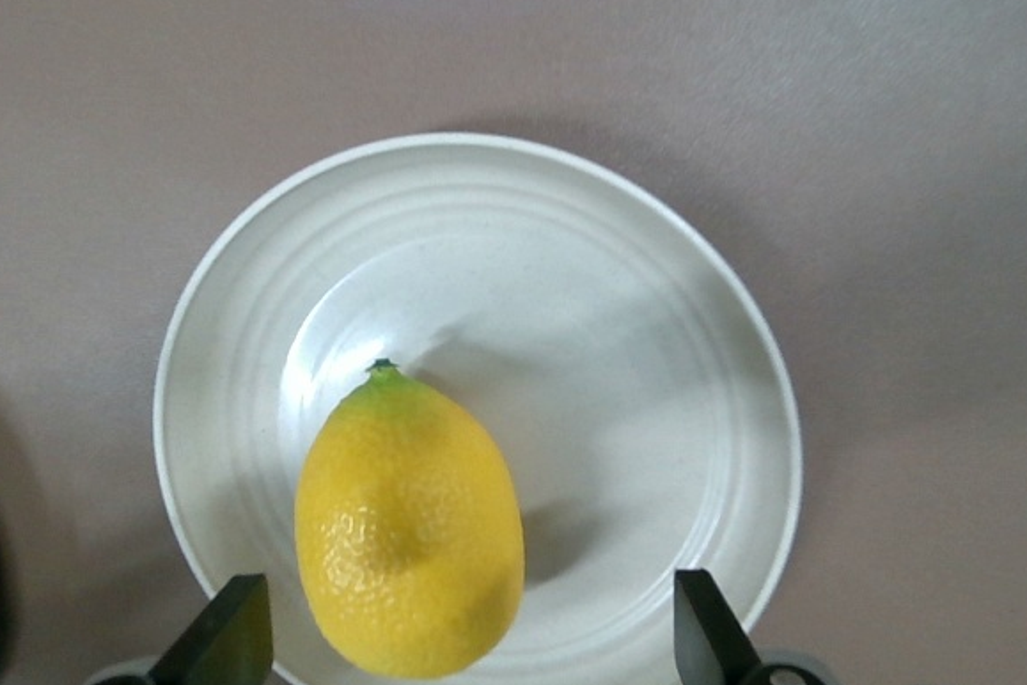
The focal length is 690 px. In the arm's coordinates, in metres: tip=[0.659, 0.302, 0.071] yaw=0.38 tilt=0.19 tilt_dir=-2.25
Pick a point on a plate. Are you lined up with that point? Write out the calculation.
Plate: pixel (524, 279)
Spot straight below the gripper: (491, 536)
Error right in the picture ≈ 0.003 m
Error up in the picture ≈ 0.064 m
Picture right, in the arm's axes = (cos(yaw), sin(yaw)) = (cos(0.38), sin(0.38)) = (0.929, 0.371)
Picture up, in the arm's axes = (-sin(yaw), cos(yaw)) = (-0.371, 0.929)
Move = error right · picture right + error up · picture up = 0.003 · (0.929, 0.371) + 0.064 · (-0.371, 0.929) = (-0.021, 0.061) m
Target = tip + move = (0.659, 0.302) + (-0.021, 0.061) = (0.638, 0.363) m
Distance to move = √((-0.021)² + 0.061²) = 0.065 m
Lined up (within 0.02 m)? 0.065 ≥ 0.02, so no
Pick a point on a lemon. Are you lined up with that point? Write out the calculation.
Lemon: pixel (405, 506)
Spot straight below the gripper: (491, 536)
Error right in the picture ≈ -0.019 m
Error up in the picture ≈ 0.014 m
Picture right, in the arm's axes = (cos(yaw), sin(yaw)) = (cos(0.38), sin(0.38)) = (0.929, 0.371)
Picture up, in the arm's axes = (-sin(yaw), cos(yaw)) = (-0.371, 0.929)
Move = error right · picture right + error up · picture up = -0.019 · (0.929, 0.371) + 0.014 · (-0.371, 0.929) = (-0.023, 0.006) m
Target = tip + move = (0.659, 0.302) + (-0.023, 0.006) = (0.636, 0.308) m
Distance to move = √((-0.023)² + 0.006²) = 0.024 m
Lined up (within 0.02 m)? 0.024 ≥ 0.02, so no
